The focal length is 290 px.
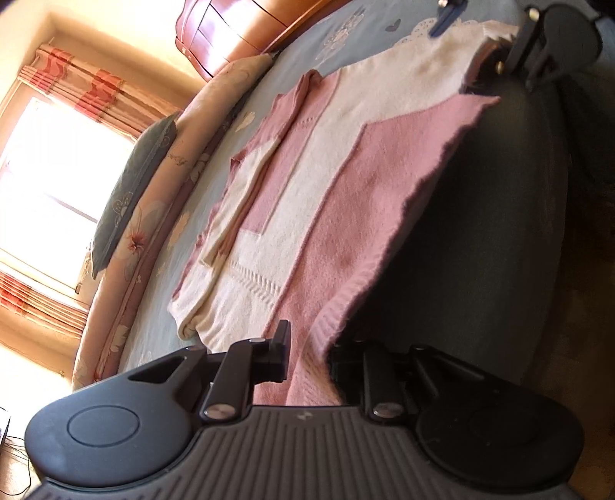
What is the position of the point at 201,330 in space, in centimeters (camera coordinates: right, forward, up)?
(-13.3, 34.5, -9.1)

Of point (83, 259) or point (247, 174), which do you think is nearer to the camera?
point (247, 174)

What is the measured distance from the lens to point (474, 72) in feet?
0.503

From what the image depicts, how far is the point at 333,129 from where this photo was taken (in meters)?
0.306

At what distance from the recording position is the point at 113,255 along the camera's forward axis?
2.917 ft

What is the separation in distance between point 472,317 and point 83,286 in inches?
110.68

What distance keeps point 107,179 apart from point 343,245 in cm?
265.9

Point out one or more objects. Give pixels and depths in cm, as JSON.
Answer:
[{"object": "blue-grey patterned sheet", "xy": [346, 39], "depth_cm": 45.1}, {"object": "grey pillow", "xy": [131, 192], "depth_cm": 90.3}, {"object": "long floral bolster", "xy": [154, 231], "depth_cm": 91.1}]

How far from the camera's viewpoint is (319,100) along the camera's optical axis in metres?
0.374

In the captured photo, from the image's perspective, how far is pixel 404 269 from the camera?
0.550ft

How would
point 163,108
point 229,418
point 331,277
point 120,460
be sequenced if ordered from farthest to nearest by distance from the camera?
1. point 163,108
2. point 331,277
3. point 229,418
4. point 120,460

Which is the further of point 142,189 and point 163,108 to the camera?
point 163,108

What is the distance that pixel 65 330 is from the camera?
1861 mm

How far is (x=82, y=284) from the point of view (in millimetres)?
2003

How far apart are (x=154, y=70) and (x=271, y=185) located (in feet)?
8.079

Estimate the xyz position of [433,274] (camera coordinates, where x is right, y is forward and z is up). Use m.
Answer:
(0.073, 0.151, -0.008)

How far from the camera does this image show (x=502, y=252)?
0.122 m

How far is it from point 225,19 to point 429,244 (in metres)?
1.419
